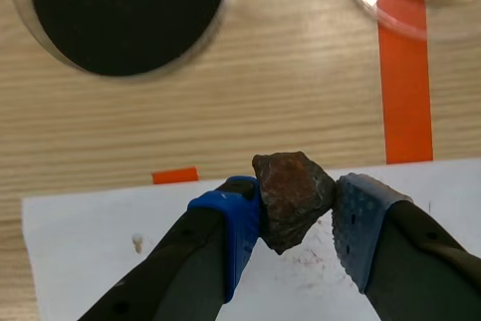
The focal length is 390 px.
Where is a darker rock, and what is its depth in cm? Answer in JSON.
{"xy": [297, 189], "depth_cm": 12.7}
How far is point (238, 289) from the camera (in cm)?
17.7
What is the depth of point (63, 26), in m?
0.17
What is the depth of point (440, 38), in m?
0.17
